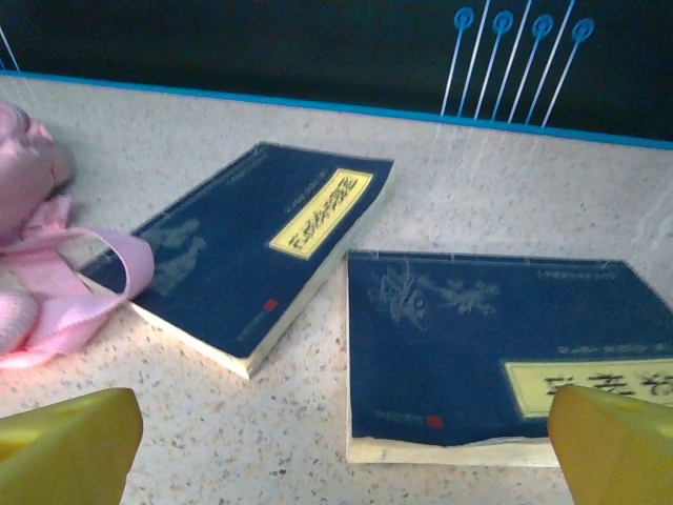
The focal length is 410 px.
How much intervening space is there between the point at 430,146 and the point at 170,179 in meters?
0.232

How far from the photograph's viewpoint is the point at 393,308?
0.758 feet

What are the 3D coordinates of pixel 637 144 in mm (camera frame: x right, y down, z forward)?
(317, -119, 431)

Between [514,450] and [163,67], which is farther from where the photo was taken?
[163,67]

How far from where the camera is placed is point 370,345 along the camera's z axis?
210 millimetres

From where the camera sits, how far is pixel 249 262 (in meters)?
0.249

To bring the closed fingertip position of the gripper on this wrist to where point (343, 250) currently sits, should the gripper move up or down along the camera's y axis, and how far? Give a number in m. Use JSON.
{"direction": "up", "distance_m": 0.038}

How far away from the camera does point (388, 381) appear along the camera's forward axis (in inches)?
7.61

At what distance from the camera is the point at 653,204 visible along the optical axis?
13.28 inches

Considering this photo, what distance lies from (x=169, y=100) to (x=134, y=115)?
0.044m

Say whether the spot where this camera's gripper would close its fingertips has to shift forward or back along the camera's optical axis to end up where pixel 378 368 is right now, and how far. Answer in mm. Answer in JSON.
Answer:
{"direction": "forward", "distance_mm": 106}

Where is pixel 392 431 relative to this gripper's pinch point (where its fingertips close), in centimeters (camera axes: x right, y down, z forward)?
(2.2, 3.9, 8.0)

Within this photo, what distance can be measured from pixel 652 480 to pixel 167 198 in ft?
1.035

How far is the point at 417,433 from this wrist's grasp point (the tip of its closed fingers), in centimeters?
9.6

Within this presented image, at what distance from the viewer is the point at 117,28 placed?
0.445 m

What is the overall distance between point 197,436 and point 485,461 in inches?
5.17

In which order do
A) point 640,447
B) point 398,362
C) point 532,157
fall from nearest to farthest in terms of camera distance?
point 640,447
point 398,362
point 532,157

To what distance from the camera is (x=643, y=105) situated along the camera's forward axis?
421mm

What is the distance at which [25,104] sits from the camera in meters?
0.407

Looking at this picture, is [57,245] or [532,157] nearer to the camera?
[57,245]

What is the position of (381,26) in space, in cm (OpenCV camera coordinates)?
(4.3, -23.0, 40.8)

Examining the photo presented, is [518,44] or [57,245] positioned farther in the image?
[518,44]

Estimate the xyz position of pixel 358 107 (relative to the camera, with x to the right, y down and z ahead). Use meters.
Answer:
(0.022, -0.166, 0.458)

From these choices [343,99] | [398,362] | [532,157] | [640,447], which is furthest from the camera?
[343,99]

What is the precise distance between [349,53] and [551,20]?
7.65 inches

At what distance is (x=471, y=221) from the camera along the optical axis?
30.9 centimetres

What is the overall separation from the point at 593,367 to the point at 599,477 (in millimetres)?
148
